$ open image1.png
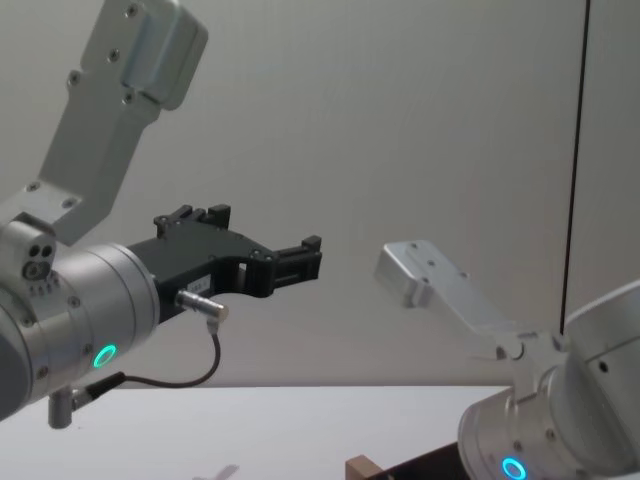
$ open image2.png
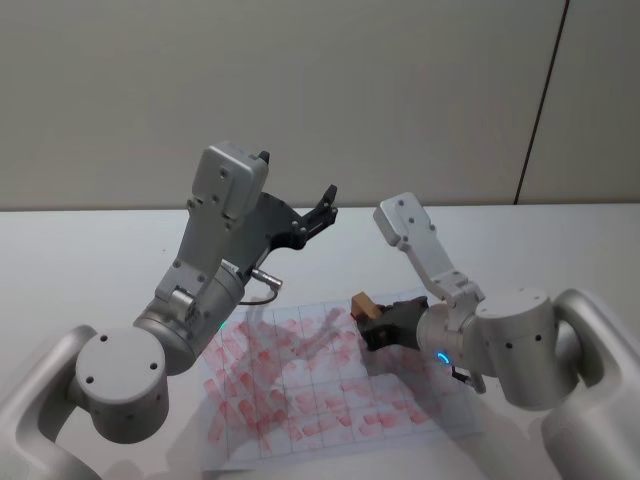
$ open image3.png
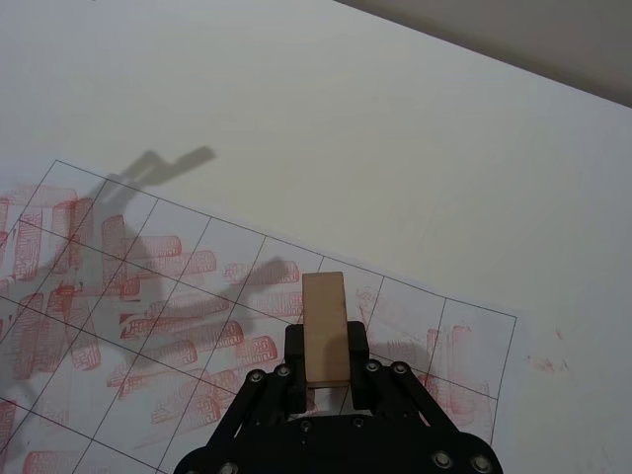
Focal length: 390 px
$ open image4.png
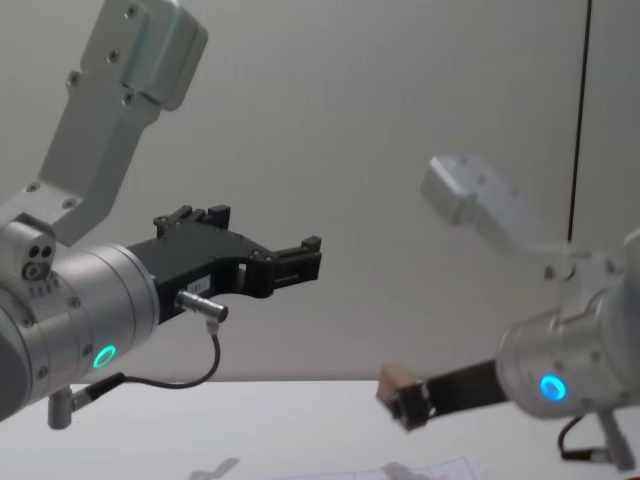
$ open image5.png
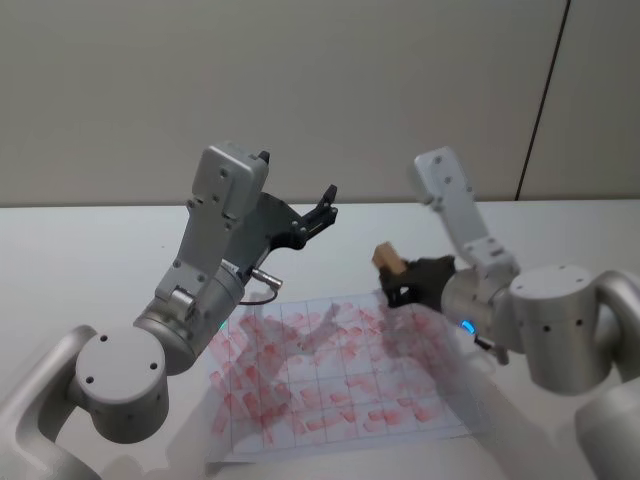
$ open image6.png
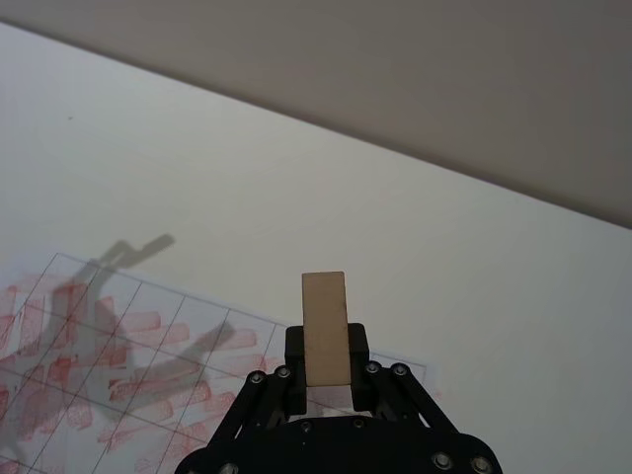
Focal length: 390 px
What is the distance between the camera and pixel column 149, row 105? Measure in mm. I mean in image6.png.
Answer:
It's roughly 343 millimeters from the lens.
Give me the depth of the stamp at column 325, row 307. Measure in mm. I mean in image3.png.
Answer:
It's about 166 millimeters away.
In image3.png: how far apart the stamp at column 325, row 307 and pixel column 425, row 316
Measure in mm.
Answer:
Estimated: 57 millimeters.
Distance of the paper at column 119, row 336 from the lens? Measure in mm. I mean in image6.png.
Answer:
253 millimeters or so.
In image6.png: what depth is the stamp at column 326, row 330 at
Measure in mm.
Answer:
About 160 millimeters from the camera.
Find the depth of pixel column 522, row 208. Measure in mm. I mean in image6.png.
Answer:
Approximately 310 millimeters.
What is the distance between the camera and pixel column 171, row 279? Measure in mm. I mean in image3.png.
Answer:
Pixel column 171, row 279 sits about 203 millimeters away.
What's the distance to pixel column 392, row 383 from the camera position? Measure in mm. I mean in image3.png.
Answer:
Estimated at 141 millimeters.
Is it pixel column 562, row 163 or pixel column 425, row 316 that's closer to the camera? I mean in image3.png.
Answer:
That's pixel column 425, row 316.
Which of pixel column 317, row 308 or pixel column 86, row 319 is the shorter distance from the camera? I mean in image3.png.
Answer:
It looks like pixel column 317, row 308 is nearer.
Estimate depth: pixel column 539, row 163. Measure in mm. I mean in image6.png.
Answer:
317 millimeters from the camera.
